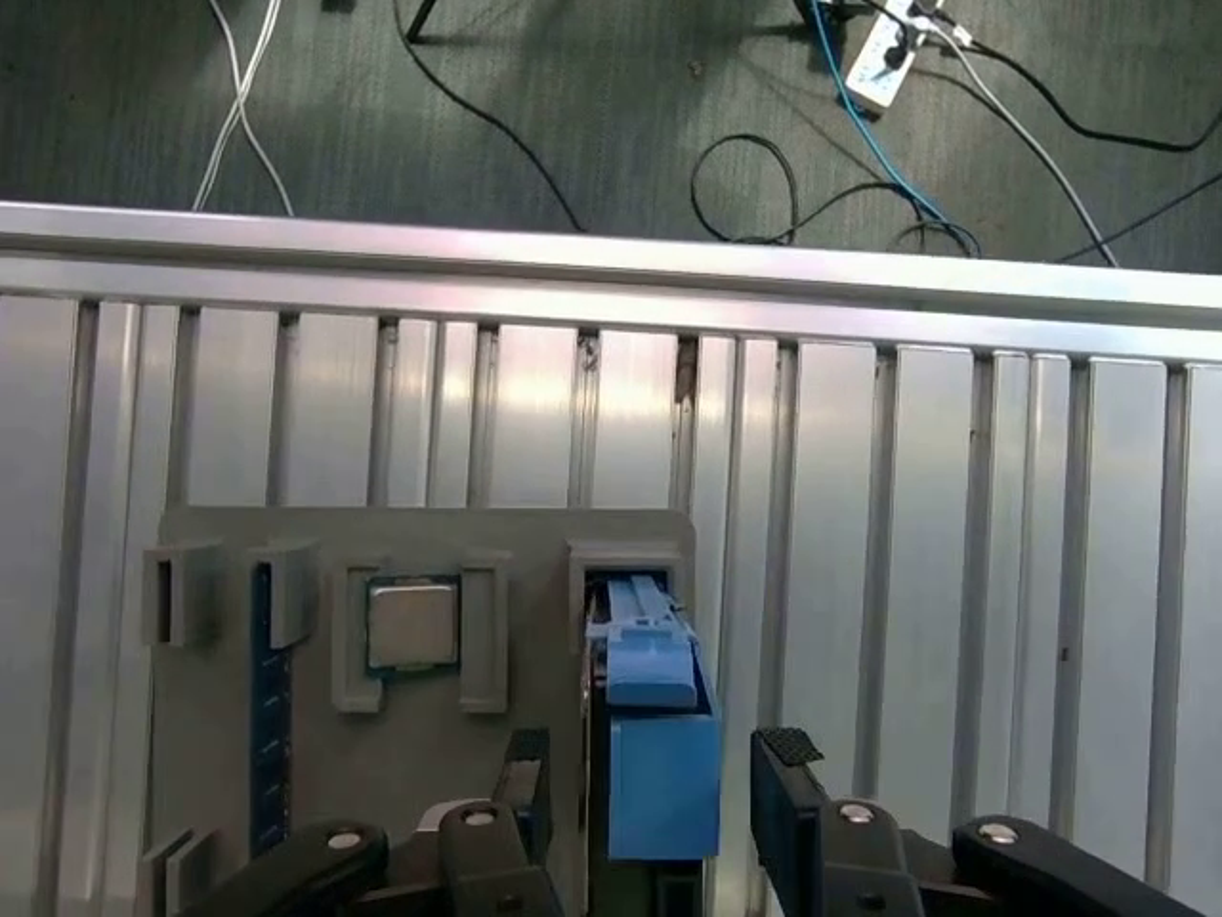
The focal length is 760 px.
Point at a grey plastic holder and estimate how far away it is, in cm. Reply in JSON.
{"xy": [180, 572], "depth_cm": 26.8}
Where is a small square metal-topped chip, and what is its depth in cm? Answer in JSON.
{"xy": [413, 612], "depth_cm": 28.1}
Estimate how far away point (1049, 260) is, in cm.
117.4
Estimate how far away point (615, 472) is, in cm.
30.2
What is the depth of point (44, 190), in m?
1.139
